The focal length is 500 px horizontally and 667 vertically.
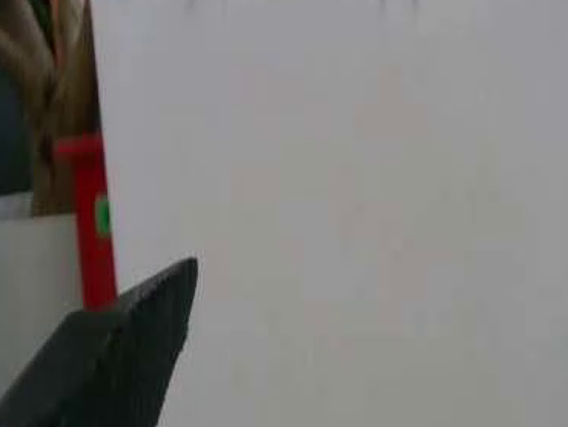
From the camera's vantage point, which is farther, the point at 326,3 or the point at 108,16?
the point at 108,16

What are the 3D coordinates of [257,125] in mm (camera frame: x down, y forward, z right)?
(-65, 510, -24)

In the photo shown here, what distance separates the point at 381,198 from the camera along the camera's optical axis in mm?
475

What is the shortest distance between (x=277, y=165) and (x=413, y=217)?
14.1 centimetres

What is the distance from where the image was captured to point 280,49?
495 mm

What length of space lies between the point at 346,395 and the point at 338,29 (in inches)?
10.72

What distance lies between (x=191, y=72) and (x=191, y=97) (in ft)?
0.059

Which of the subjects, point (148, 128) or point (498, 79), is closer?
point (498, 79)

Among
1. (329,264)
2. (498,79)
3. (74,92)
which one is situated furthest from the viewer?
(74,92)

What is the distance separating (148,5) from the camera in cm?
53.6

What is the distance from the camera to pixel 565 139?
41.6 centimetres

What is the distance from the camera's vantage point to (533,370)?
0.441 m

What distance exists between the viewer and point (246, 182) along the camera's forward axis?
519 millimetres

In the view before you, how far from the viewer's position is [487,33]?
1.415 feet

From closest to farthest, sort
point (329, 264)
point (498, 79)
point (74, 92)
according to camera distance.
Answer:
point (498, 79) < point (329, 264) < point (74, 92)

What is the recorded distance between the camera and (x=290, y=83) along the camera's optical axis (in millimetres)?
495

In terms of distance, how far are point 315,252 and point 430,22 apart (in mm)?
196

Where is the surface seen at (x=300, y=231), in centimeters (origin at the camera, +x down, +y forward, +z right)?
(1.4, 50.5, 1.8)

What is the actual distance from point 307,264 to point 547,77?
258 millimetres

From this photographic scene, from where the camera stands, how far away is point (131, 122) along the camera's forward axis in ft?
1.824

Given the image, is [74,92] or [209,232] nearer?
[209,232]

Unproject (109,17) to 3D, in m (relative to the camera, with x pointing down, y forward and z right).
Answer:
(-0.149, 0.552, -0.176)

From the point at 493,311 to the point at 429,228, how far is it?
3.39 inches
